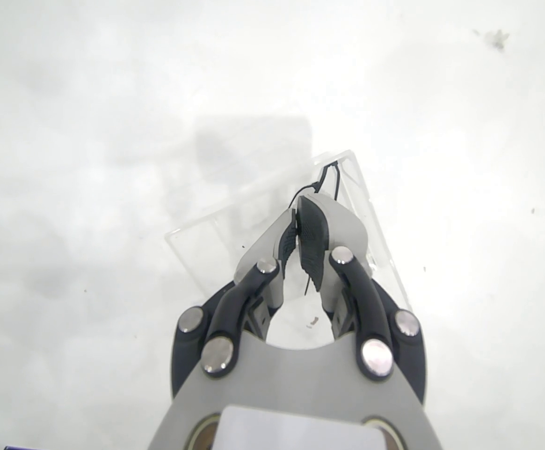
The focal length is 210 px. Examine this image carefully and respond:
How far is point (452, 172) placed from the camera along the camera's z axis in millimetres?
115

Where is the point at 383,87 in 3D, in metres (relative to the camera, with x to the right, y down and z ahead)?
(0.063, -0.078, 0.104)

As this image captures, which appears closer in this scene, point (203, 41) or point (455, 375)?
point (203, 41)

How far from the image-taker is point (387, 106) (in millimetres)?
107

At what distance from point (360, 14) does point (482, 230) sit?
0.505 feet

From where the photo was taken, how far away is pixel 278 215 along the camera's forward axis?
13.7 centimetres

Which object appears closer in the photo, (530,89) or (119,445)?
(530,89)

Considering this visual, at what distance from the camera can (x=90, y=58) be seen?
11.9cm

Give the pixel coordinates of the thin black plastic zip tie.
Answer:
(323, 175)

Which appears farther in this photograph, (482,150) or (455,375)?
(455,375)

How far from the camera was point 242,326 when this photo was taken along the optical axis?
2.78 inches

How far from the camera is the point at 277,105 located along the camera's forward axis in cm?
11.5

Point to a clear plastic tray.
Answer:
(378, 239)

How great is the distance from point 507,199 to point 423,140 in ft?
0.24

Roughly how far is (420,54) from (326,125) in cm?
6.3

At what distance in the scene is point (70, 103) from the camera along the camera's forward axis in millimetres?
129

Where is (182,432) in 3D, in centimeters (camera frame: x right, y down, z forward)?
(-1.9, 4.5, 5.3)

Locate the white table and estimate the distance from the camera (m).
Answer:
[121,69], 0.119 m

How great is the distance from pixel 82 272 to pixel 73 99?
0.11m

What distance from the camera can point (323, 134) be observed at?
117 millimetres
